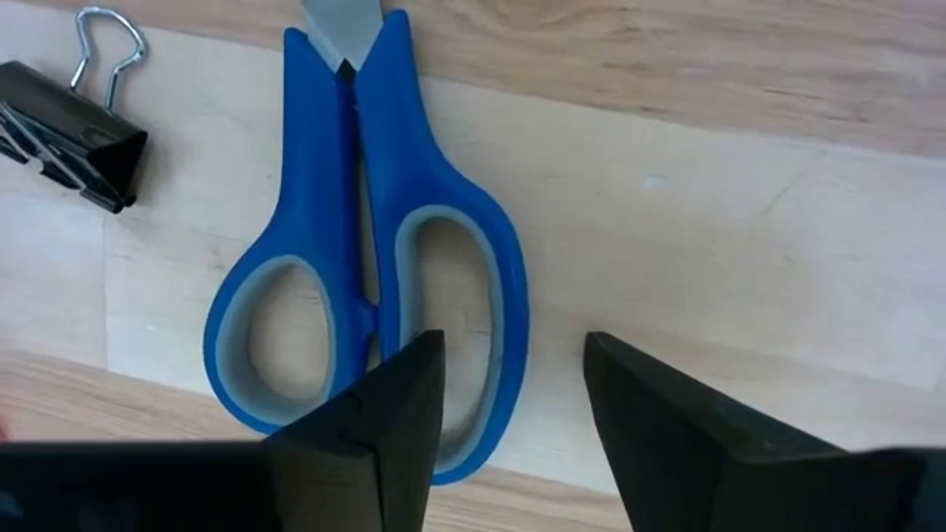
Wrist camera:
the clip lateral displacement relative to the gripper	left 9 cm
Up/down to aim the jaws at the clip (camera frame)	up
